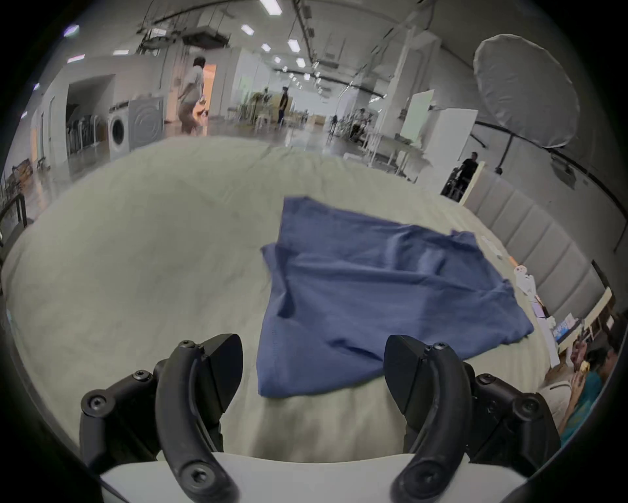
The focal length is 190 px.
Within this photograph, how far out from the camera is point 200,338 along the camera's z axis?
0.135m

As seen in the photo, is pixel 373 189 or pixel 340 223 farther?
pixel 373 189

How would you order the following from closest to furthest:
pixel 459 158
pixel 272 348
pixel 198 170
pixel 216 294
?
pixel 272 348 → pixel 216 294 → pixel 198 170 → pixel 459 158

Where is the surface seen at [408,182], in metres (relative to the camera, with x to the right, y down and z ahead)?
(0.523, -0.388, 0.910)

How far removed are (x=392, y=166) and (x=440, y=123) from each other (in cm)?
182.8

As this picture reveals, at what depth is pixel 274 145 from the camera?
763mm

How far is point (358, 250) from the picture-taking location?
0.284 m

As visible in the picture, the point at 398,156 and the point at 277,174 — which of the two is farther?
the point at 398,156

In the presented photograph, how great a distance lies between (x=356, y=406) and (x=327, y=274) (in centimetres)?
14.8

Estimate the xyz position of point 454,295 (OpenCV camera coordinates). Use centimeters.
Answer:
(22.9, 7.2, 24.5)

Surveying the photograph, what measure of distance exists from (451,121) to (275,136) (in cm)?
375.8

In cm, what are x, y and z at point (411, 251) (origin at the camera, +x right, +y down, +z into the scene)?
(18.5, -0.1, 32.6)

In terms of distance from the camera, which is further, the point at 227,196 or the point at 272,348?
the point at 227,196

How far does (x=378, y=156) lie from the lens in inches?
195.20

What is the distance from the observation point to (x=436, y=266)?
0.987 ft

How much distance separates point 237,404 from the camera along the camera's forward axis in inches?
4.11

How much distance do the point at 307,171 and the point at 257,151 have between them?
253 mm

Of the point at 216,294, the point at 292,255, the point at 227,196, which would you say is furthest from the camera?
the point at 227,196

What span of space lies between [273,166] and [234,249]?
0.381m

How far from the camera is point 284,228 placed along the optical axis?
0.280 meters

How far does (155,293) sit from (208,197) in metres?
0.215

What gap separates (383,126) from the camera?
4.655 m

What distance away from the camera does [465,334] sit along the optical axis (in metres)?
0.196
